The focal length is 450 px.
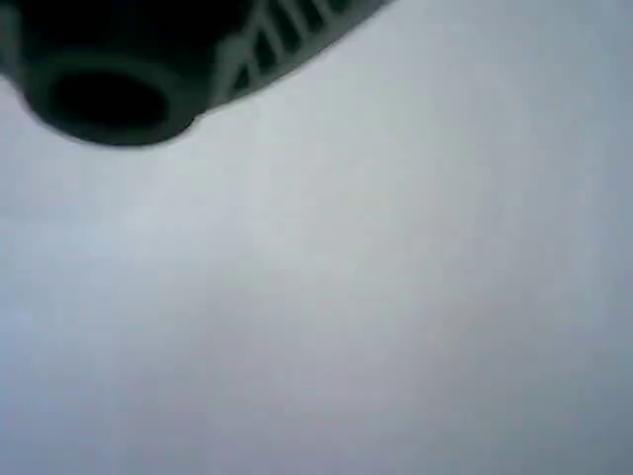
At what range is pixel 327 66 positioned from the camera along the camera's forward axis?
18.6cm

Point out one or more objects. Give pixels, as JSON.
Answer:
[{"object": "black sleeve", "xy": [104, 94]}]
